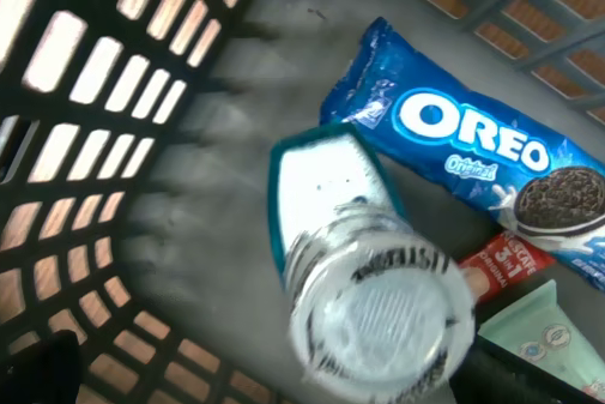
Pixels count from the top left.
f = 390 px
Input: If the red wrapper gets towed away from the middle of the image, which side goes last, right or left?
Output: left
Input: If the photo were a map with north at the top, would the red wrapper be south of the blue cookie packet located at (508, 166)?
Output: yes
Input: Should a hand pushing the red wrapper toward the gripper rest on its right side, camera's view?
Output: yes
Input: If a loop walks image rows from top to bottom, which of the blue cookie packet located at (508, 166) or the red wrapper does it hit first?
Output: the blue cookie packet
